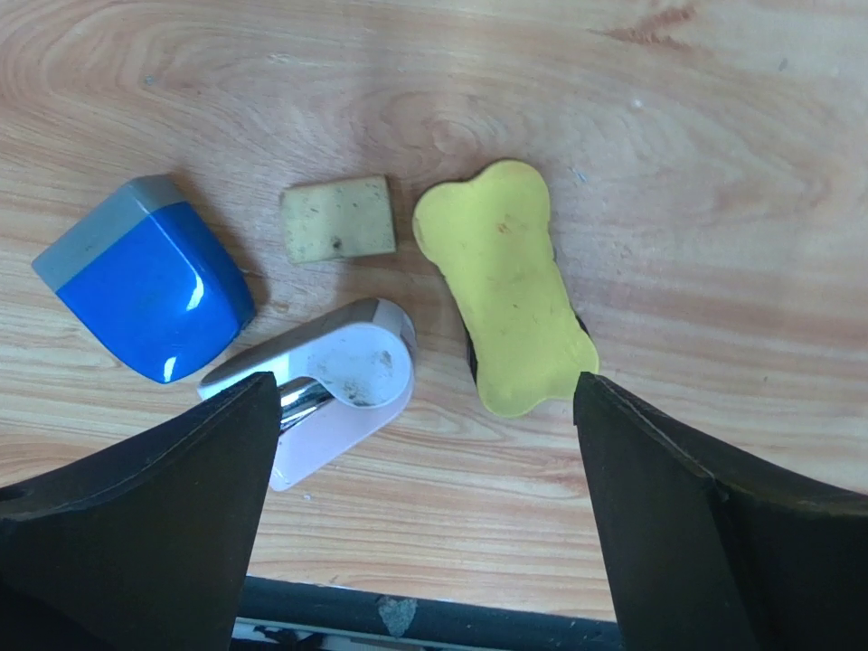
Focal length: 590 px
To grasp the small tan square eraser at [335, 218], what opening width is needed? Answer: Probably around 2.2 cm.
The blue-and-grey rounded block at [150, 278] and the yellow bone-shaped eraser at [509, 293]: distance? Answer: My estimate is 10.1 cm.
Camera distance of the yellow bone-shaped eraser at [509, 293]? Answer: The yellow bone-shaped eraser at [509, 293] sits about 16.5 cm away.
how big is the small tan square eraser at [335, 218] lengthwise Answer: Probably 3.1 cm.
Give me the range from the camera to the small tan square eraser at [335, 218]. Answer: The small tan square eraser at [335, 218] sits about 16.6 cm away.
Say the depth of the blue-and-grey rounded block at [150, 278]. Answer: Roughly 16.3 cm from the viewpoint.
